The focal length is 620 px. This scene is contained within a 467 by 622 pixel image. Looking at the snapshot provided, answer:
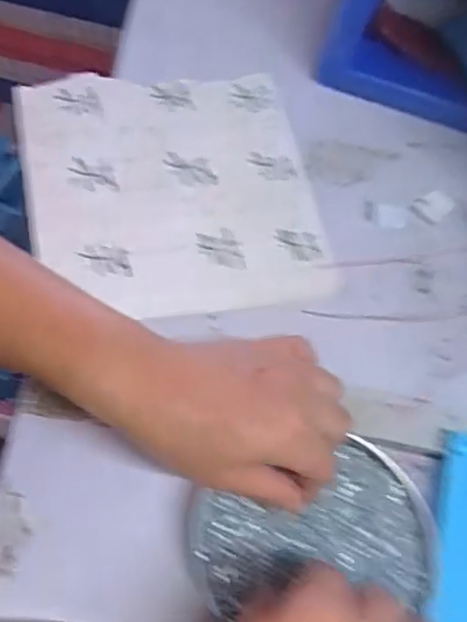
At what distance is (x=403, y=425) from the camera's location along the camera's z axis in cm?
41.8

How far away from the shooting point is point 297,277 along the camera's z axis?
0.45m

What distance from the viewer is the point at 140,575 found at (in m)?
0.35

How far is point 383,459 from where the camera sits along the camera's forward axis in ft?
1.28

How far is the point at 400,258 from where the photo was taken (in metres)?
0.47

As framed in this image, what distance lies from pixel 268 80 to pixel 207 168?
10.6 cm

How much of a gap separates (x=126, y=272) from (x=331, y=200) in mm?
170

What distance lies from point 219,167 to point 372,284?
0.476 ft

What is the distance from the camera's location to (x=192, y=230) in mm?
453

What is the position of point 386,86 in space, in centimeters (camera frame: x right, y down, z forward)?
(12.2, -18.4, 53.9)

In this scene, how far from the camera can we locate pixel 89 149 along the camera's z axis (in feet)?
1.53

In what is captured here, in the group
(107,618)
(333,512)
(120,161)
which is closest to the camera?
(107,618)

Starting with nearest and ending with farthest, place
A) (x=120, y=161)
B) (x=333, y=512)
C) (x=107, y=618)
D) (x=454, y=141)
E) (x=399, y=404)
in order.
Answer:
(x=107, y=618) < (x=333, y=512) < (x=399, y=404) < (x=120, y=161) < (x=454, y=141)

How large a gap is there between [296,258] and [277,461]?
0.19m

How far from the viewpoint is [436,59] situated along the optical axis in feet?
1.83

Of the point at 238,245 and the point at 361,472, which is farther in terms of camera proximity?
the point at 238,245

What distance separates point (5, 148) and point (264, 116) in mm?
735

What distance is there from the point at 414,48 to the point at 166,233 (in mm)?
284

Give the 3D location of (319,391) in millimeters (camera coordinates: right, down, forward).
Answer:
(44, 43, 338)

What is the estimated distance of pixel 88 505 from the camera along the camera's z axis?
0.36m

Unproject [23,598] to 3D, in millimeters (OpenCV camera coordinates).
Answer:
(-119, 164, 332)

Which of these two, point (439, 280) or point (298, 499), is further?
point (439, 280)

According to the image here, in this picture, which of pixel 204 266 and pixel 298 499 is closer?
pixel 298 499
